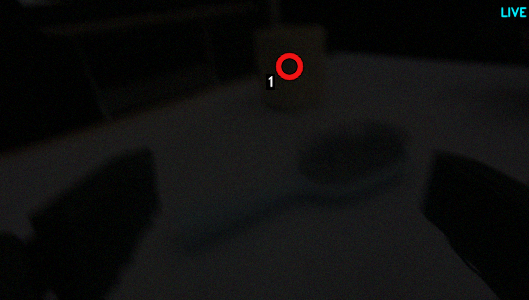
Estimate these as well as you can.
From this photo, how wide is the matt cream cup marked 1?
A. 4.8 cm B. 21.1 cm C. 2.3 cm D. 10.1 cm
D
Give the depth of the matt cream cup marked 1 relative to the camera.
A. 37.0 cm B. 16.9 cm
A
